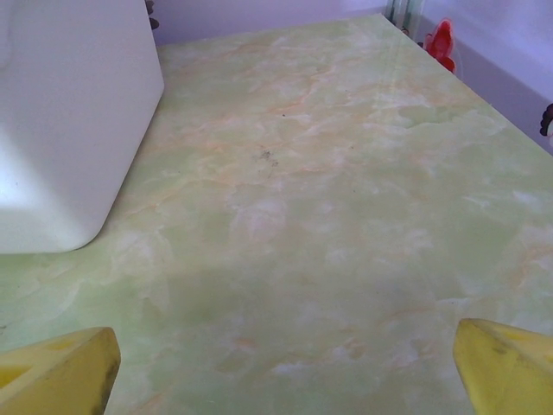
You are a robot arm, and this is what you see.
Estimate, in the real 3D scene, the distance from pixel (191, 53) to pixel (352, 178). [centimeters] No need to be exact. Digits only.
25
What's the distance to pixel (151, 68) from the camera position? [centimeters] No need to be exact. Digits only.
27
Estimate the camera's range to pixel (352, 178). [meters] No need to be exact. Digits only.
0.22
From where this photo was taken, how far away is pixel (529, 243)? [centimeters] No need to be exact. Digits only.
18
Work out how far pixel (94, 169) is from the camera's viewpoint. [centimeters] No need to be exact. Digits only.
19
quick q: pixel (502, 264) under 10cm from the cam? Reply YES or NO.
NO
